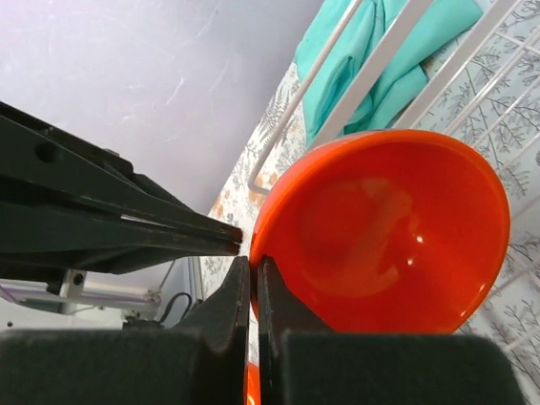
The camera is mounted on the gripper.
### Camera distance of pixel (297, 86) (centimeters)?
57.0

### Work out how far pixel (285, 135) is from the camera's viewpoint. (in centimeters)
56.1

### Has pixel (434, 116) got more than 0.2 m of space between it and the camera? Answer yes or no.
yes

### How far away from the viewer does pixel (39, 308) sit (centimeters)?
47.6

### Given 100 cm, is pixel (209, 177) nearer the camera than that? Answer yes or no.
yes

